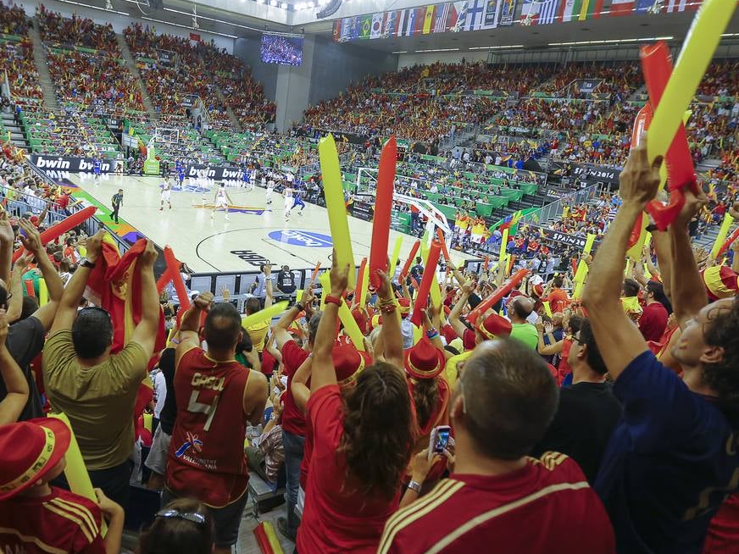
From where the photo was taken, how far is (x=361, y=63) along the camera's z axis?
40887 millimetres

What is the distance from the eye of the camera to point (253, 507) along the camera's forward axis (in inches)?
136

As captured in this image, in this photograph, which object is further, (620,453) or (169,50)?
(169,50)

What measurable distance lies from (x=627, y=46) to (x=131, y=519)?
3274 cm

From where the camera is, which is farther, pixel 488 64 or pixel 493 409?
pixel 488 64

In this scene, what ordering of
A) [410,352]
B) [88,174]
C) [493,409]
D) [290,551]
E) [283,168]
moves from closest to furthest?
[493,409], [410,352], [290,551], [88,174], [283,168]

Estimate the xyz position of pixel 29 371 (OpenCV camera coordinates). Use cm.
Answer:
(-175, 49, 263)

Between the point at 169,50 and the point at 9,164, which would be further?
the point at 169,50

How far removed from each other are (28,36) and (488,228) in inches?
1233

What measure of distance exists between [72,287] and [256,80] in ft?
142

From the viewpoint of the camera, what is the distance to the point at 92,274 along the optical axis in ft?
9.60

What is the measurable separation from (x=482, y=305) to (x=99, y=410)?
3.76 meters

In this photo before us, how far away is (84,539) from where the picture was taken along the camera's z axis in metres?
1.59

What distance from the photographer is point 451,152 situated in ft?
99.8

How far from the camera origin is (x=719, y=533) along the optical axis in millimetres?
1965

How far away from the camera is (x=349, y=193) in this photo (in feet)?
87.6

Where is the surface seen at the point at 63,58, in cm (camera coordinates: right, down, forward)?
(-1957, -1398, 3297)

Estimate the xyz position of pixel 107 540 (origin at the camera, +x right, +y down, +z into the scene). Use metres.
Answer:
(-0.88, 0.89, 1.74)

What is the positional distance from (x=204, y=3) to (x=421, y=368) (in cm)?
3507

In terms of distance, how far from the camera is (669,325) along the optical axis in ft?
11.5

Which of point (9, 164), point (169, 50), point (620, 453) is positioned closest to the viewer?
point (620, 453)

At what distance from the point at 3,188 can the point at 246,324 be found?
1148 centimetres

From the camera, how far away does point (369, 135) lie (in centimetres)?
3459
